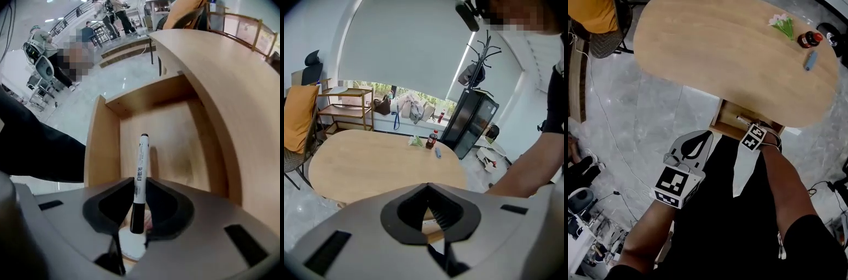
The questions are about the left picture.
1. Is it pixel (202, 149) or pixel (126, 165) that's closer to the camera?
pixel (202, 149)
2. Is it pixel (195, 178) or pixel (103, 139) that's closer to the camera?
pixel (195, 178)
3. Is it the whiteboard marker located at (141, 159) or pixel (163, 76) that's closer to the camera?
the whiteboard marker located at (141, 159)
4. Is it pixel (200, 122) or pixel (123, 131) that's closer to the camera?
pixel (200, 122)
